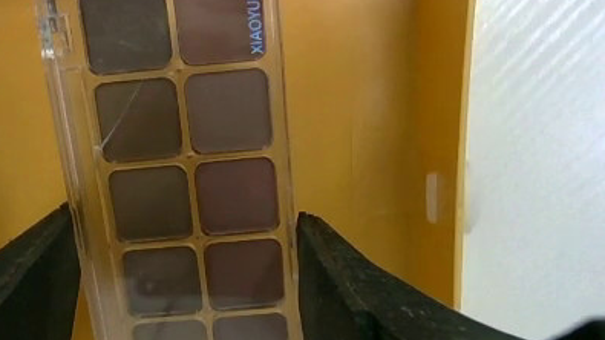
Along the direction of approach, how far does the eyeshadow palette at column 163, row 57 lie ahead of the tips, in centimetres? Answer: 1.8
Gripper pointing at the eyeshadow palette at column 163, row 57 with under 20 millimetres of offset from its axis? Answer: no
